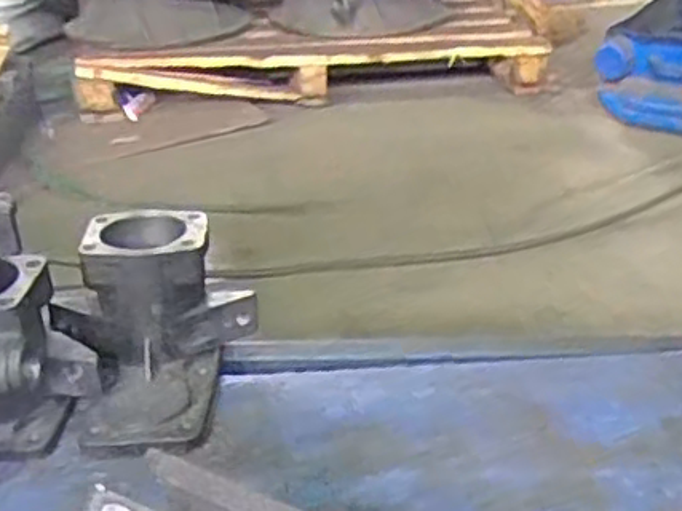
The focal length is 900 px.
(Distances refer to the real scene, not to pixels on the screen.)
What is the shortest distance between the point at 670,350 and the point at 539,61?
1005mm

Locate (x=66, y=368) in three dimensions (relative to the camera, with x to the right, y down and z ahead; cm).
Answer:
(-21.6, 8.9, 71.2)

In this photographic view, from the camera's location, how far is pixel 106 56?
1679 millimetres

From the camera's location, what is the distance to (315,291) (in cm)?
120.3

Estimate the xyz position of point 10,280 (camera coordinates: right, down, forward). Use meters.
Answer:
(-0.255, 0.019, 0.700)

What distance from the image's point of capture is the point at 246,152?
156.8 cm

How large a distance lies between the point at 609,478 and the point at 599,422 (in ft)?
0.201

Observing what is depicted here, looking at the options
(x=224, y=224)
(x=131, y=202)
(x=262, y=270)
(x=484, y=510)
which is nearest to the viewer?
(x=484, y=510)

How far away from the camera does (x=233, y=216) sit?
1.377 metres

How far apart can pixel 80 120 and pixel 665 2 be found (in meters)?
1.128

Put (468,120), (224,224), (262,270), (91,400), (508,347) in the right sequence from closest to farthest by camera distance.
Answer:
1. (91,400)
2. (508,347)
3. (262,270)
4. (224,224)
5. (468,120)

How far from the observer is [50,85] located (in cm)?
167.9

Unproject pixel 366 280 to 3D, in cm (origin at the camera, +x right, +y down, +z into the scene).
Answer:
(3.4, 3.3, 121.7)

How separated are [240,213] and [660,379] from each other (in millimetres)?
779

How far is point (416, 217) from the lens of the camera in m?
1.364

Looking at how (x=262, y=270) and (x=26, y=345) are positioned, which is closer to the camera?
(x=26, y=345)

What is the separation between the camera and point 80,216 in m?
1.405

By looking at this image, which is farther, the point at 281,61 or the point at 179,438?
the point at 281,61

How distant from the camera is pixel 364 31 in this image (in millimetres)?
1725

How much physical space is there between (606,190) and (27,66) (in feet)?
3.400

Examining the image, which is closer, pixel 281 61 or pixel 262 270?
pixel 262 270

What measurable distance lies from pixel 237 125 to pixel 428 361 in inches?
38.34

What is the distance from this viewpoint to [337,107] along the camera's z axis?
173.8 centimetres
